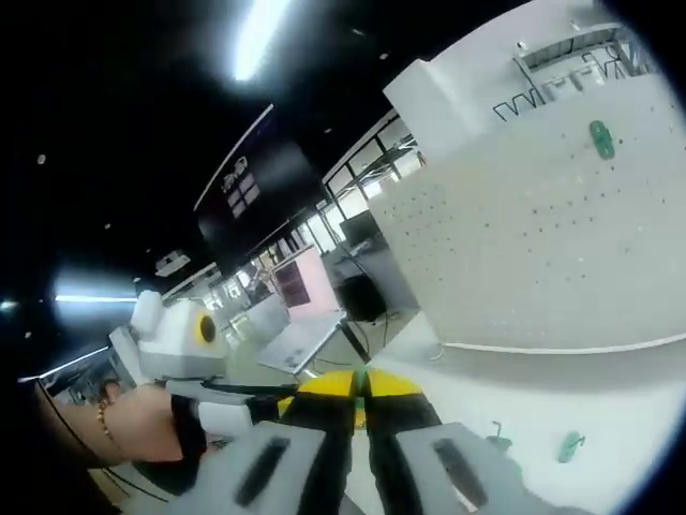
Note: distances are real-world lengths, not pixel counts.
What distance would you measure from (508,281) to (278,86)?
2696 millimetres

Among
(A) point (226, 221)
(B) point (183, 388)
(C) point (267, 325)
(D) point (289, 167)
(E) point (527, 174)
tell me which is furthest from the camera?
(C) point (267, 325)

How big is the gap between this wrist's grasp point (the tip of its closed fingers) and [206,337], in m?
0.135

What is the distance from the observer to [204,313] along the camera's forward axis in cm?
15.1

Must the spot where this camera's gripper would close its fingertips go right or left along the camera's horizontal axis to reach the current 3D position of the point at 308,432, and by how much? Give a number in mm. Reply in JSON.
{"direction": "left", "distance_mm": 26}

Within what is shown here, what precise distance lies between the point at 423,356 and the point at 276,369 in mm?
432

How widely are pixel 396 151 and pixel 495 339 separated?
4.015 metres

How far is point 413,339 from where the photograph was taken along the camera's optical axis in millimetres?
583

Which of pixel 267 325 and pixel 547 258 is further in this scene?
pixel 267 325

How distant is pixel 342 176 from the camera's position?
5.043 meters

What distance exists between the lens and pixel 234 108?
1.808 meters

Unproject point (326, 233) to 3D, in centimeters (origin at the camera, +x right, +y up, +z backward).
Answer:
(-83.6, 78.9, -596.7)

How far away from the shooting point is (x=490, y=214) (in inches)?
10.73

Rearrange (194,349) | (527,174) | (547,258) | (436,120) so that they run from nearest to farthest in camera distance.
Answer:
(194,349), (527,174), (547,258), (436,120)

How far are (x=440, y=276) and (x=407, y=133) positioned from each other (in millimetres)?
3748

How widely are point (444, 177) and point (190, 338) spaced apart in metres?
0.353

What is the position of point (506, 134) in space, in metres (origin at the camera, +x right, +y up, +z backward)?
(0.179, 0.155, -0.198)

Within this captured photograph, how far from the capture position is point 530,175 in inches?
7.95

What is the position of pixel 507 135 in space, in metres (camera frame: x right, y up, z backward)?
(0.180, 0.154, -0.198)

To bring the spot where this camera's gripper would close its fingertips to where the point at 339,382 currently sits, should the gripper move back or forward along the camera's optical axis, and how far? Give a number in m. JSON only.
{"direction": "back", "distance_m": 0.041}

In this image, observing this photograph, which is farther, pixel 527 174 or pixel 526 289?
pixel 526 289

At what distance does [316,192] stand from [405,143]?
3.629 metres

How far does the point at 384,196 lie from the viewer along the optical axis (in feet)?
1.338

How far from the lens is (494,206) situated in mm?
262

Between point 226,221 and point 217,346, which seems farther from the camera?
point 226,221

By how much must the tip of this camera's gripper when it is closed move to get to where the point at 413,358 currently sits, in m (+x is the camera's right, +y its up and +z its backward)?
(0.123, -0.178, -0.380)

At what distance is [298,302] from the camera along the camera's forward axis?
83.4 centimetres
